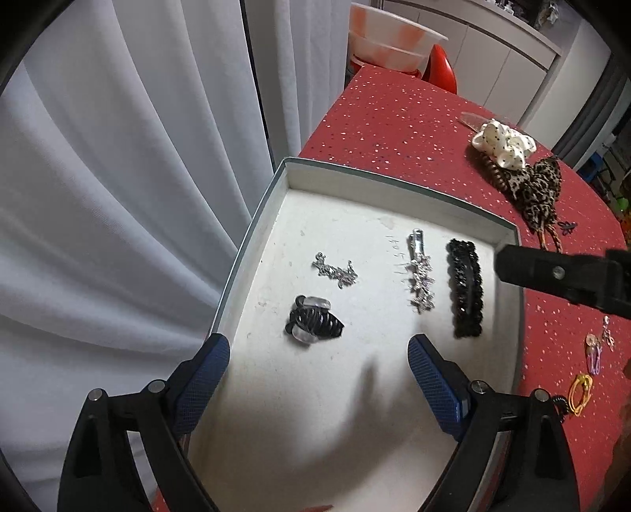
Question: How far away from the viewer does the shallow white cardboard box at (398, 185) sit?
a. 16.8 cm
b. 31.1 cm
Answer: a

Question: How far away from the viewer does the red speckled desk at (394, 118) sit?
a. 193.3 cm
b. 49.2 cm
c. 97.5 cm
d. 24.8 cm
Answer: d

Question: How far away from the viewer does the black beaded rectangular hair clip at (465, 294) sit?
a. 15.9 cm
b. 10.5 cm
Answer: a

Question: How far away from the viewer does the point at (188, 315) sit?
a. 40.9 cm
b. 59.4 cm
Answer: a

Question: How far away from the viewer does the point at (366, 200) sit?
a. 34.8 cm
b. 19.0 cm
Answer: b

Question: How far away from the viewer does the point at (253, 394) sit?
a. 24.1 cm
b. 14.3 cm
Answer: b

